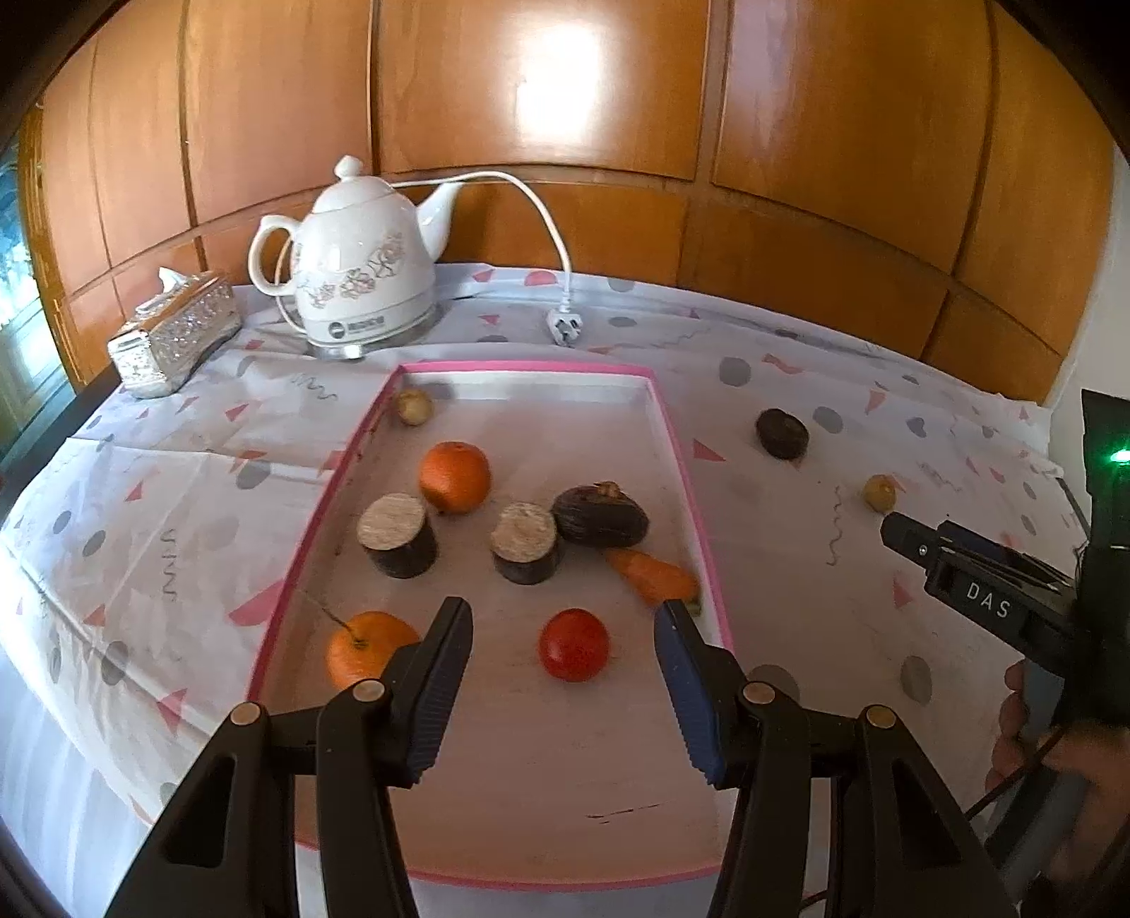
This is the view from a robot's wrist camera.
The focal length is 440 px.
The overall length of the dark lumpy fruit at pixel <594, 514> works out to 44 mm.
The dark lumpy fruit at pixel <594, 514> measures 31 mm across.
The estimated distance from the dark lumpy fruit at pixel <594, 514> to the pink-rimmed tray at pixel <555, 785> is 118 mm.
